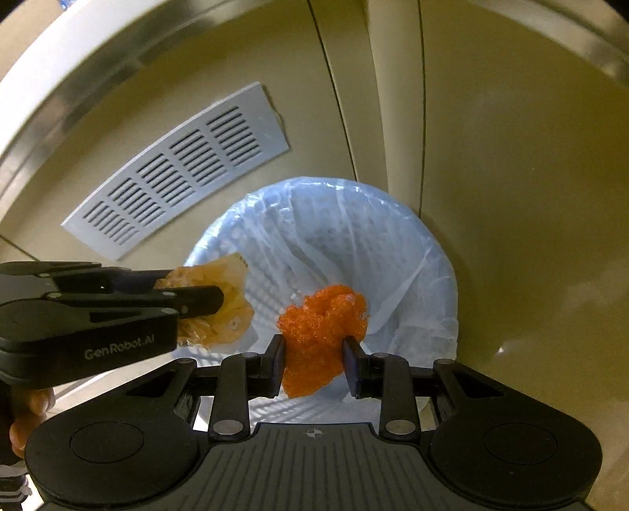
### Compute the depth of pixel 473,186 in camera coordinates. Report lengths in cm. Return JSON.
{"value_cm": 19.0}

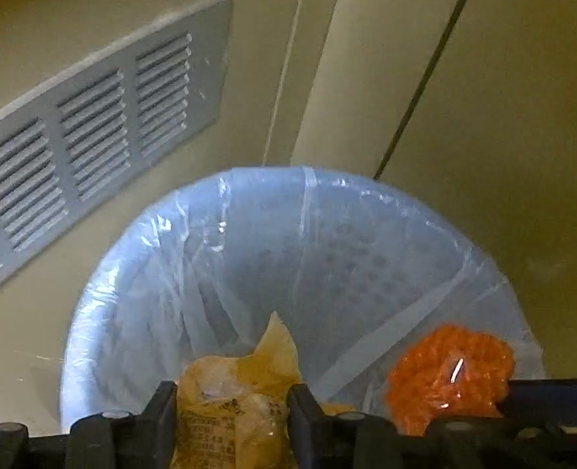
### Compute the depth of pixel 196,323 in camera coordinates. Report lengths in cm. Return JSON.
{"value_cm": 30.5}

